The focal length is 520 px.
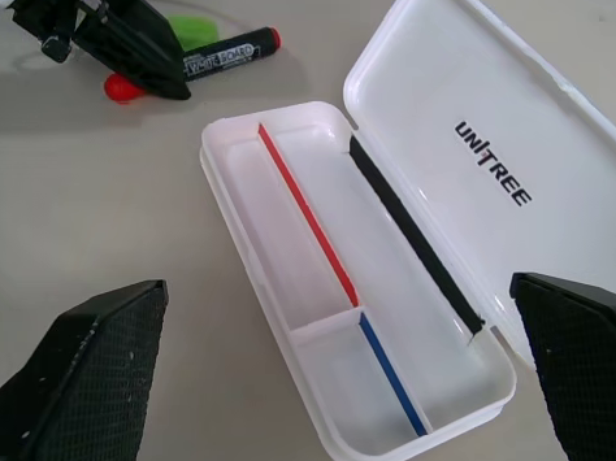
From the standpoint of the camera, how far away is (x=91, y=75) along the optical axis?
30.6 cm

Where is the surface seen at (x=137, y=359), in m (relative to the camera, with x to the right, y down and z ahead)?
(-0.029, 0.022, 0.084)

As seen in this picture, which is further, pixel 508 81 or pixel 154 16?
pixel 154 16

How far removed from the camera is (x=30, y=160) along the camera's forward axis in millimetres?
263

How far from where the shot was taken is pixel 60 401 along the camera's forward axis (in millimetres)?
60

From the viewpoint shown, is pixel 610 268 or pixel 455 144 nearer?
pixel 610 268

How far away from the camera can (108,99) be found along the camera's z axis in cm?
29.6

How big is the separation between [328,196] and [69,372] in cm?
20.8

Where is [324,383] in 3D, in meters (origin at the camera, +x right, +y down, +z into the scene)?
(0.007, 0.062, 0.204)

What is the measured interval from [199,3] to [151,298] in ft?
1.07

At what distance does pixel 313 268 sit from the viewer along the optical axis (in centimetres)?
23.7

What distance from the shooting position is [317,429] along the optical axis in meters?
0.19

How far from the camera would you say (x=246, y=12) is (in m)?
0.36

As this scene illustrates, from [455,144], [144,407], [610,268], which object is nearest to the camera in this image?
[144,407]

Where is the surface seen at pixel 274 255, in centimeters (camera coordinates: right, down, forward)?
(-1.5, 1.2, 23.9)

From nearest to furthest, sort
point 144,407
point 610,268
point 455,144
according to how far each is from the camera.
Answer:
point 144,407, point 610,268, point 455,144

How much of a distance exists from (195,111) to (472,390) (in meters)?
0.21

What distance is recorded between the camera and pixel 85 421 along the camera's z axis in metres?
0.06

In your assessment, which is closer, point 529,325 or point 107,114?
point 529,325

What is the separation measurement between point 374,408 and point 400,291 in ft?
0.18

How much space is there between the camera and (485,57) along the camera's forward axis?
0.734 ft

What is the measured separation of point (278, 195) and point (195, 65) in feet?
0.35

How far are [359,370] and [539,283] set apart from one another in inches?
4.97
